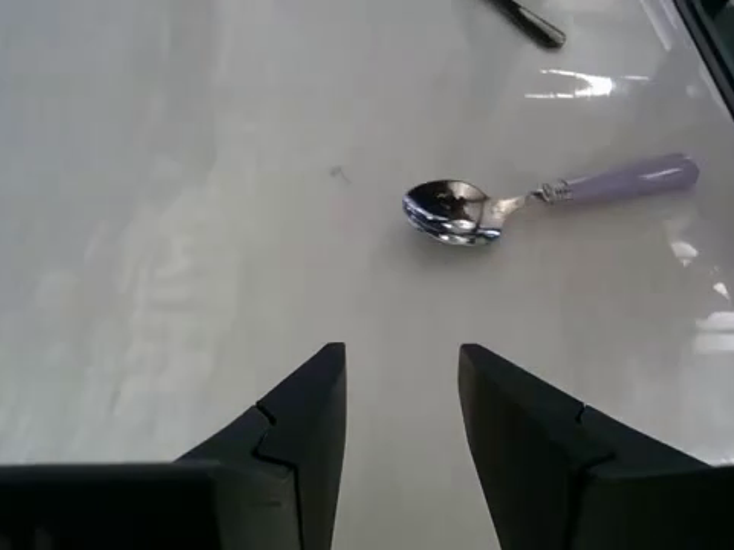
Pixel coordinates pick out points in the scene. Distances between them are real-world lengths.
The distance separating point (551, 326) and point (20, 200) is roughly 225 mm.
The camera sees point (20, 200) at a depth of 199 mm.
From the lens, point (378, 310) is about 200 mm away.
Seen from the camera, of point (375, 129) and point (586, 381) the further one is point (375, 129).
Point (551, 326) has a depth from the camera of 208 mm.
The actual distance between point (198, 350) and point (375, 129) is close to 138 mm.
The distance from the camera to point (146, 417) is 167 mm.
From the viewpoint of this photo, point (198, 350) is 181 mm away.
